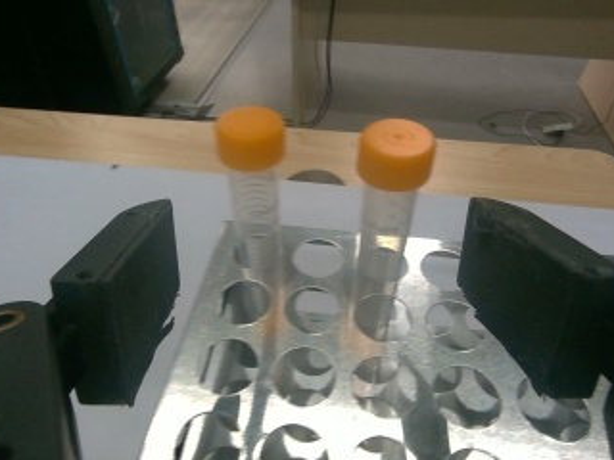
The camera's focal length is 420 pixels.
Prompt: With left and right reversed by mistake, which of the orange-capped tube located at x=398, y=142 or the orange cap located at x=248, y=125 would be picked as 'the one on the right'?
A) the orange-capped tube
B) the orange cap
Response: B) the orange cap

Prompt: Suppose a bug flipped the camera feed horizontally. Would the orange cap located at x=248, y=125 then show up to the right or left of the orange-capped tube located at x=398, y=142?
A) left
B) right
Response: B) right

